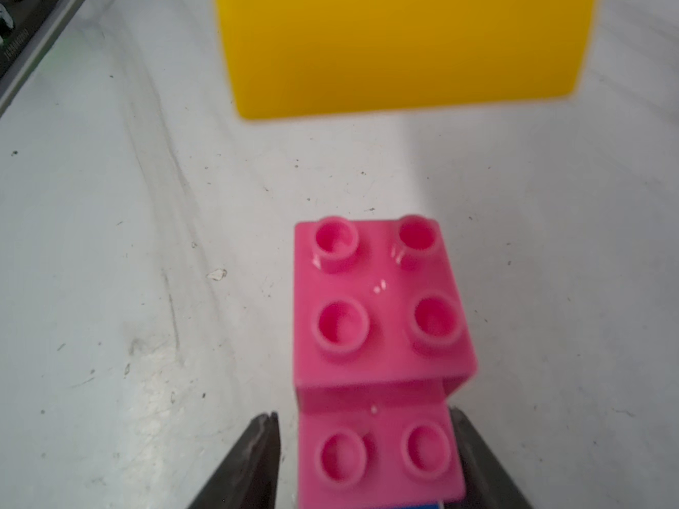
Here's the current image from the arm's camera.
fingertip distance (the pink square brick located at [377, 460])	3.3 cm
